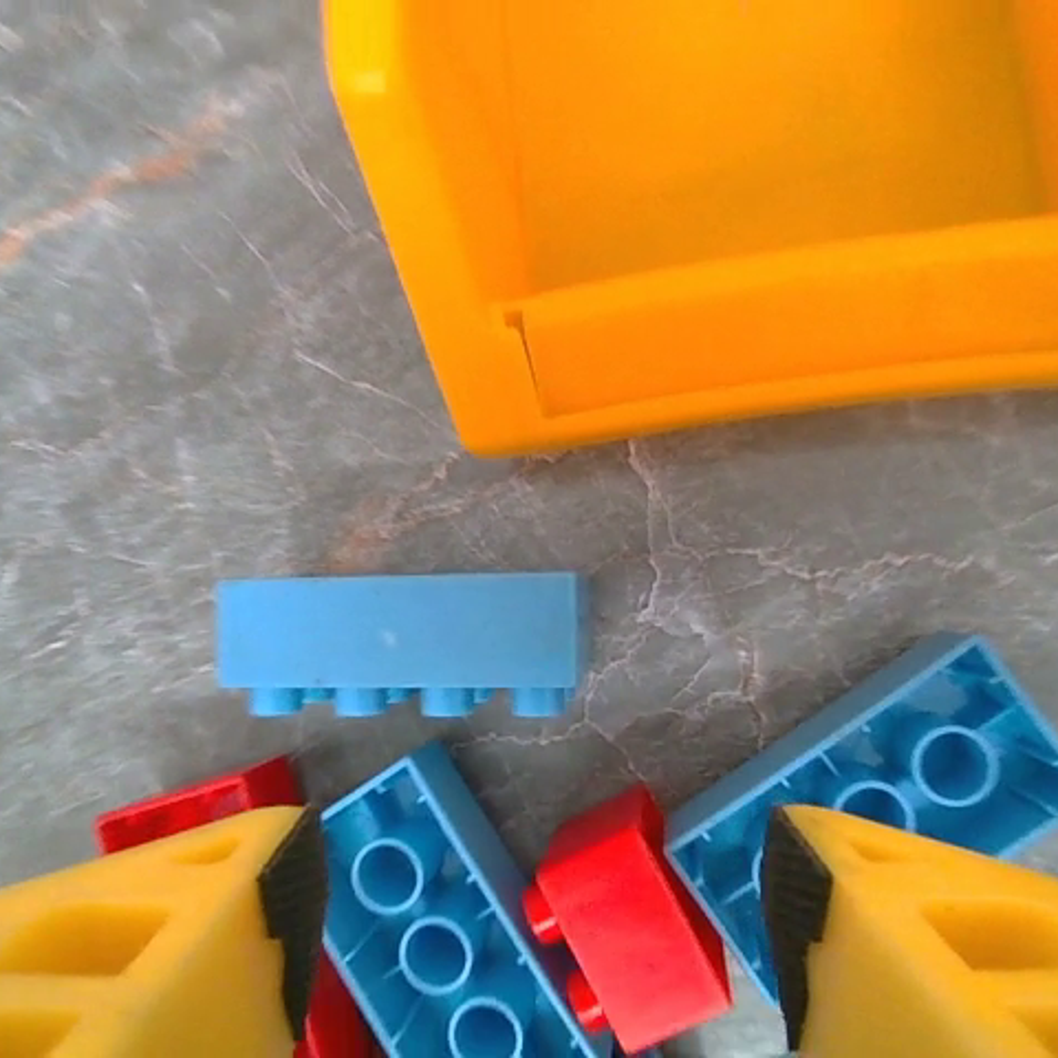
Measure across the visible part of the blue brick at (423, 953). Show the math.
Physical span ≈ 3.3 cm
Endpoints: (352, 995), (518, 899)
Span in pixels = √((518 - 352)² + (995 - 899)²) = 192 px
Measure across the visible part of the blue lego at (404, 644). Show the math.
Physical span ≈ 6.5 cm
Endpoints: (217, 644), (587, 644)
Span in pixels = 587 - 217 = 370 px
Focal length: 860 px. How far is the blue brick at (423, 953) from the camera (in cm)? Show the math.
Distance from the camera = focal length × physical span / span in pixels = 860 × 3.3 / 192 = 14.8 cm
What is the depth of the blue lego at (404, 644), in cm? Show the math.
Distance from the camera = focal length × physical span / span in pixels = 860 × 6.5 / 370 = 15.1 cm
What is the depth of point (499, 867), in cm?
15.7
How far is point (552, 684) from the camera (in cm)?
14.3
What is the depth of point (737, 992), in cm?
16.4
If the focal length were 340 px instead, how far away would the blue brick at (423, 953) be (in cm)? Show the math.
Distance from the camera = focal length × physical span / span in pixels = 340 × 3.3 / 192 = 5.8 cm
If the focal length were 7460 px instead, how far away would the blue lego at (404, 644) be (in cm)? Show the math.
Distance from the camera = focal length × physical span / span in pixels = 7460 × 6.5 / 370 = 131.1 cm
